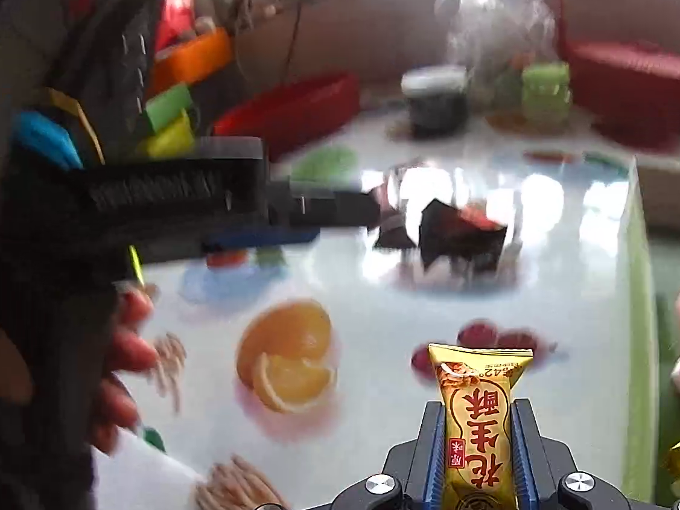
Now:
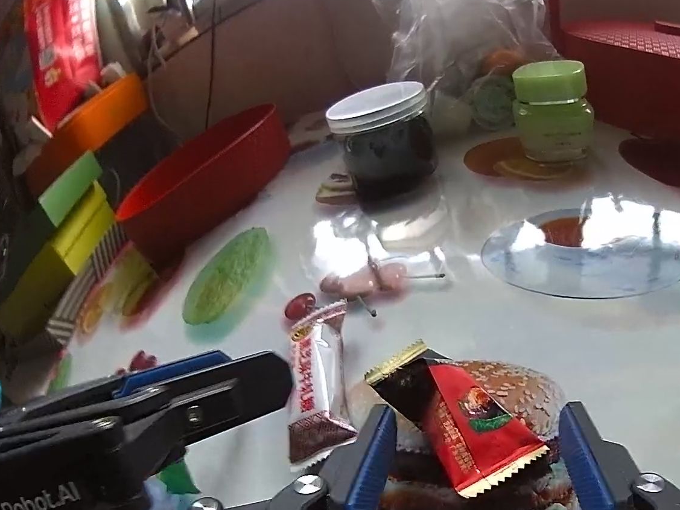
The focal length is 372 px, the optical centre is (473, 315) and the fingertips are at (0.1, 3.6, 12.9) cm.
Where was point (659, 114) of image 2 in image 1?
[623, 105]
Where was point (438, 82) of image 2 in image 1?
[475, 71]
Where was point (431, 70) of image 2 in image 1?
[471, 62]
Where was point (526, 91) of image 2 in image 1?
[530, 83]
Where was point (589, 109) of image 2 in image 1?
[569, 95]
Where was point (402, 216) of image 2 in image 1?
[441, 148]
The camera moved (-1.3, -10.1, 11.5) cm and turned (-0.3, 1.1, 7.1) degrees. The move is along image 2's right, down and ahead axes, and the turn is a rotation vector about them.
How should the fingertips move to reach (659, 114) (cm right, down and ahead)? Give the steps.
Match in image 1: (623, 105)
Lens distortion: too large to triangulate
Depth by eye: about 23.3 cm
Right of the camera: about 14.6 cm
Down from the camera: about -15.7 cm
From the fingertips = (right, down, depth) - fingertips = (14.6, -15.7, 23.3) - (0.1, 3.6, 12.9) = (14.5, -19.3, 10.4) cm
Between the fingers? no
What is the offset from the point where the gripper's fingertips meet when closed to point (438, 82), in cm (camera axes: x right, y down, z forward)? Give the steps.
Match in image 1: (475, 71)
Lens distortion: too large to triangulate
Depth by eye: about 25.5 cm
Right of the camera: about -2.8 cm
Down from the camera: about -18.6 cm
From the fingertips = (right, down, depth) - fingertips = (-2.8, -18.6, 25.5) - (0.1, 3.6, 12.9) = (-2.9, -22.2, 12.6) cm
Between the fingers? no
